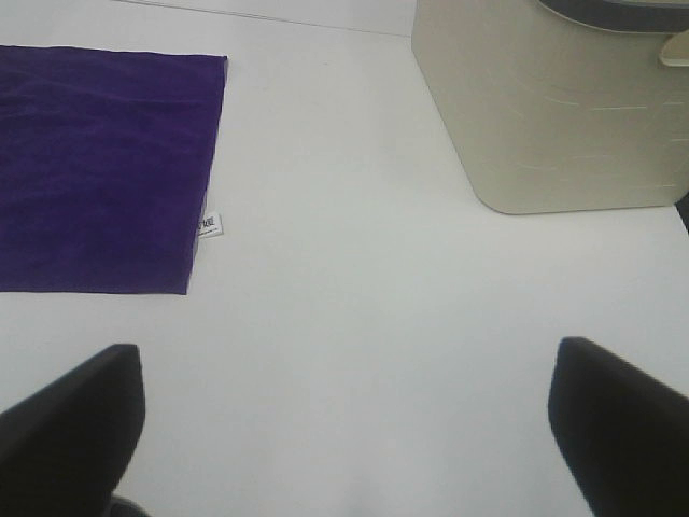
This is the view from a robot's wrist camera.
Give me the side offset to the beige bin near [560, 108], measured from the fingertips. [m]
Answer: right 0.161 meters
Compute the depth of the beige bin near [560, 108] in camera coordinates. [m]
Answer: about 0.391 meters
